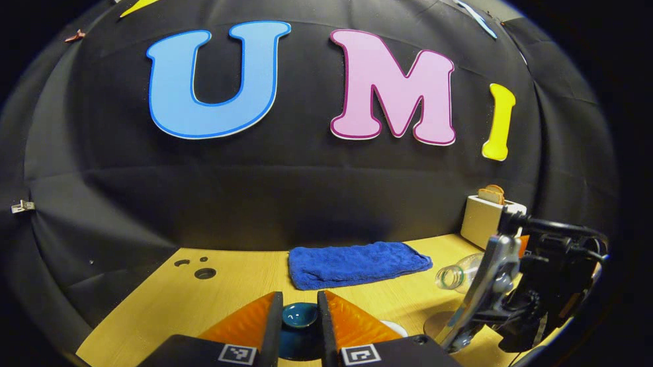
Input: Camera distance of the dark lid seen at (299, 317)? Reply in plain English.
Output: That's 10.9 cm.
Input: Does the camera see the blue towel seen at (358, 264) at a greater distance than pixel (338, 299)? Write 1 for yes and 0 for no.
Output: 1
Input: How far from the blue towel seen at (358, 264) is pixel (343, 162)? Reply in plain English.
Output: 27.1 cm
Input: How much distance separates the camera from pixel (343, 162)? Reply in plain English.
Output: Maybe 46.7 cm.
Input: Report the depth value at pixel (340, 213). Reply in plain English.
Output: The camera is 52.1 cm from pixel (340, 213).
